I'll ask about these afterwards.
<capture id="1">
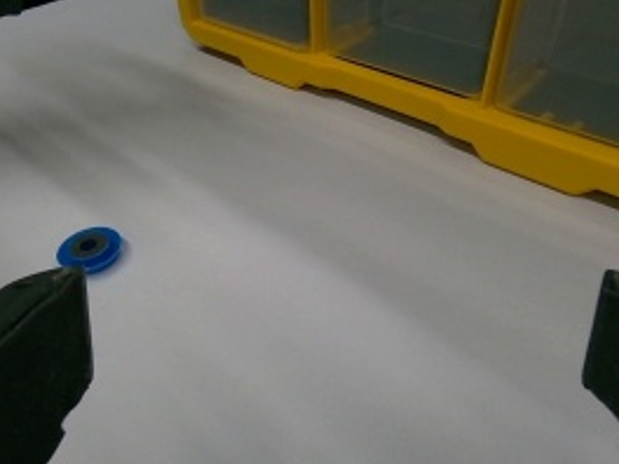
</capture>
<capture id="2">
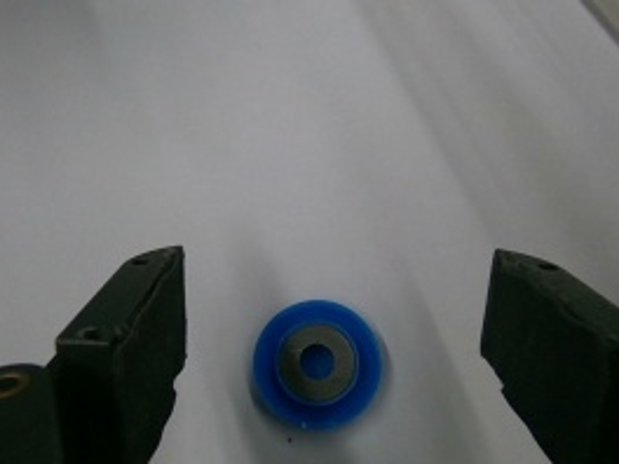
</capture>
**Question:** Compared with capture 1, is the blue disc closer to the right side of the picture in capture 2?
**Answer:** Yes.

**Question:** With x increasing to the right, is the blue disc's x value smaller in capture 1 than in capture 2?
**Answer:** Yes.

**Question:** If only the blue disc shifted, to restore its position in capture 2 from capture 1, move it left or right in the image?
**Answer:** Right.

